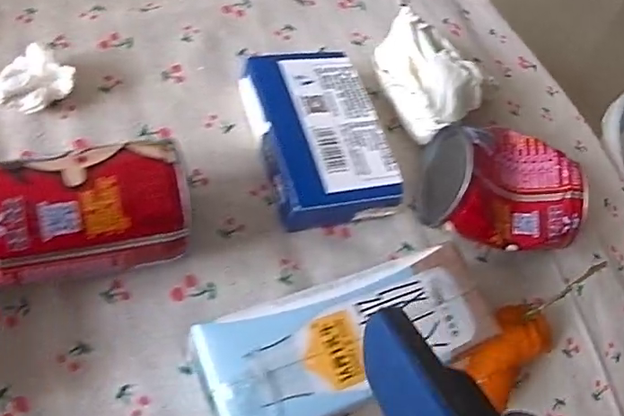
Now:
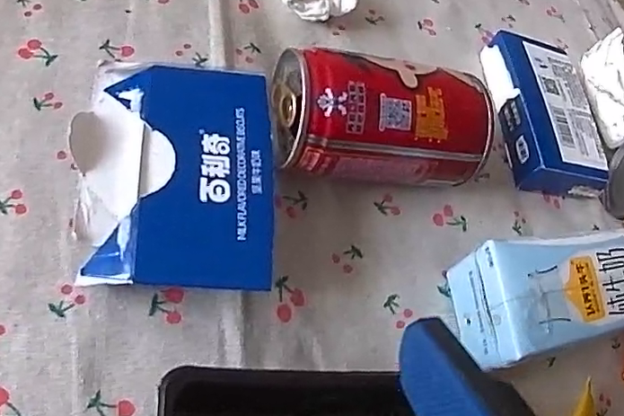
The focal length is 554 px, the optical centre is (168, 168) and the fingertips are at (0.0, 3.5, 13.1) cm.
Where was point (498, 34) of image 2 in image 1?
[250, 61]
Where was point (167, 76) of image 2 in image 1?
out of view
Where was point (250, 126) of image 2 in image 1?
out of view
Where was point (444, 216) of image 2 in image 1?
[186, 289]
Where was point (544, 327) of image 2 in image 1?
[269, 410]
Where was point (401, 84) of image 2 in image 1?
[64, 185]
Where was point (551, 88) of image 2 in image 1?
[317, 106]
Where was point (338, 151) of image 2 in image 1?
[13, 268]
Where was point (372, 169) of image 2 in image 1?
[63, 272]
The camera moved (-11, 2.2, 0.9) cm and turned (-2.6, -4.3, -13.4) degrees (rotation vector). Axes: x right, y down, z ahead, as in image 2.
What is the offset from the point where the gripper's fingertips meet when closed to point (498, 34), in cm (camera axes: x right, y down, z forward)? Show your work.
Match in image 1: (250, 61)
Lens distortion: too large to triangulate
Depth by eye ~ 26.3 cm
Right of the camera ~ 18.4 cm
Down from the camera ~ -7.5 cm
Offset = (right, down, depth) - fingertips = (18.4, -7.5, 26.3) - (0.0, 3.5, 13.1) = (18.4, -11.0, 13.2) cm
If I closed now, would that point be between the fingertips? no
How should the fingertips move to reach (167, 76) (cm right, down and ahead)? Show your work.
Match in image 1: out of view, so can't triangulate
Depth by eye ~ 21.5 cm
Right of the camera = (x - centre x) * depth / focal length = (167 - 168) * 21.5 / 554 = 0.0 cm
Down from the camera = (y - centre y) * depth / focal length = (76 - 168) * 21.5 / 554 = -3.6 cm
Offset = (right, down, depth) - fingertips = (0.0, -3.6, 21.5) - (0.0, 3.5, 13.1) = (0.0, -7.1, 8.4) cm
If I closed now, would that point be between the fingertips? no
